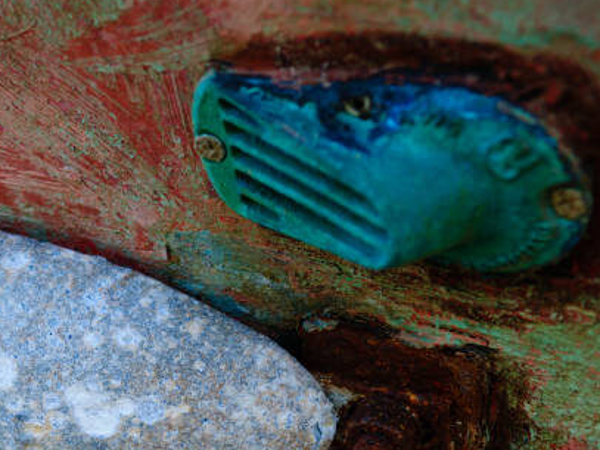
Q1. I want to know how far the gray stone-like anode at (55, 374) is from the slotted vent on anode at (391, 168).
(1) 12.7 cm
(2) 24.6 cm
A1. (1)

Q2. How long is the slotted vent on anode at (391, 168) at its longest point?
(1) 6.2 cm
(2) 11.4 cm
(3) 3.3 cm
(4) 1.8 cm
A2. (2)

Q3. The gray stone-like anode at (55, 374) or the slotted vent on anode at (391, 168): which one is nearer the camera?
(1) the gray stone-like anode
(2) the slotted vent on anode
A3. (2)

